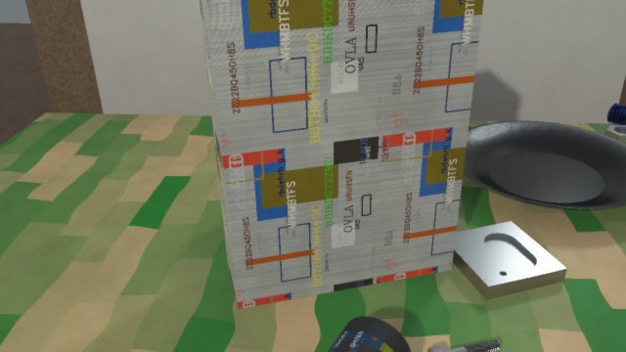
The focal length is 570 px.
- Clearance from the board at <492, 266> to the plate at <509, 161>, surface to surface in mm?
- approx. 24 millimetres
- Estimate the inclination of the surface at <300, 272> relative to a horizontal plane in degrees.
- approx. 90 deg
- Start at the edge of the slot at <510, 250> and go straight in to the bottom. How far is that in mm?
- approx. 4 millimetres
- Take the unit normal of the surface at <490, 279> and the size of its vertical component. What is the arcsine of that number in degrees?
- approx. 89 deg
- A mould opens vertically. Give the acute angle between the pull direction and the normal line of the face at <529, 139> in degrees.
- approx. 26 deg
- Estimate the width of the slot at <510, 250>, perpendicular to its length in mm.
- approx. 29 millimetres
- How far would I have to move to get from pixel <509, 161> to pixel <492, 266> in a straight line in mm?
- approx. 219 millimetres
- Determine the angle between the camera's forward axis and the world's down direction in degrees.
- approx. 62 deg
